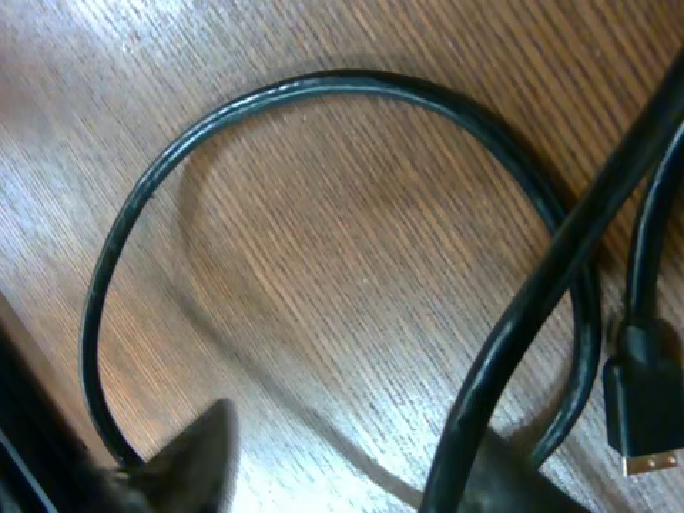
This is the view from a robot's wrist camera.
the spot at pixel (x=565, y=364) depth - 115 mm
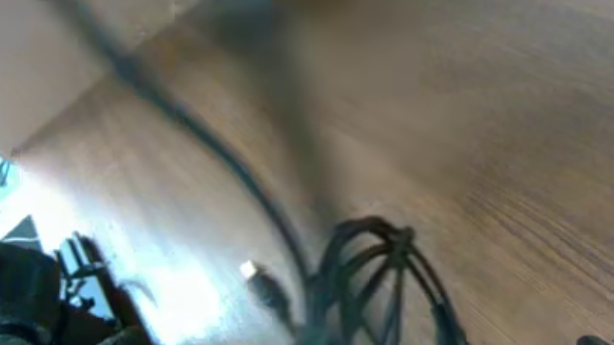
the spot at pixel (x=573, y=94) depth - 469 mm
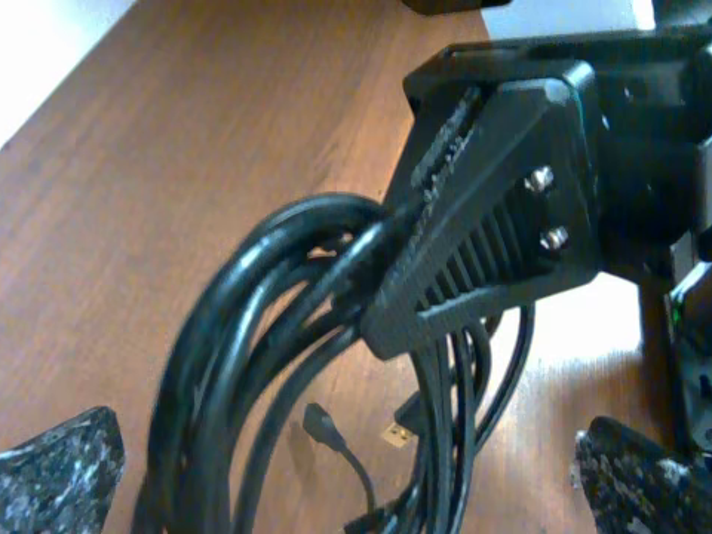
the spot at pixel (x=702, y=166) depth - 117 mm
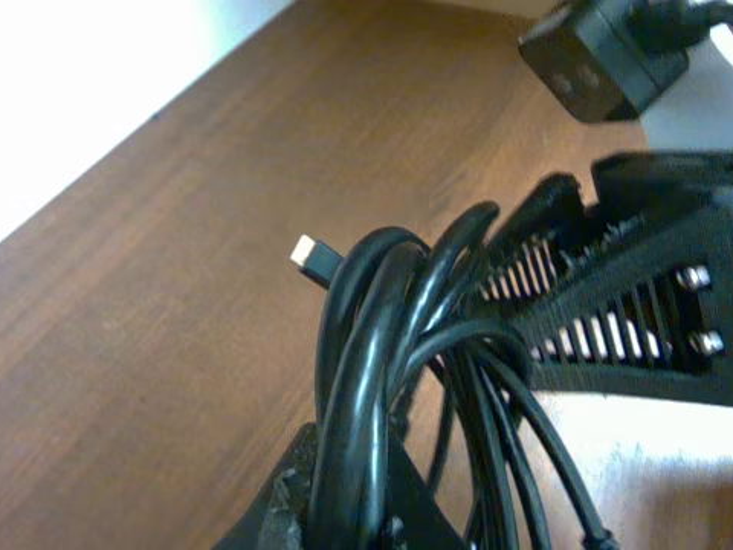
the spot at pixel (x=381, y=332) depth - 83 mm
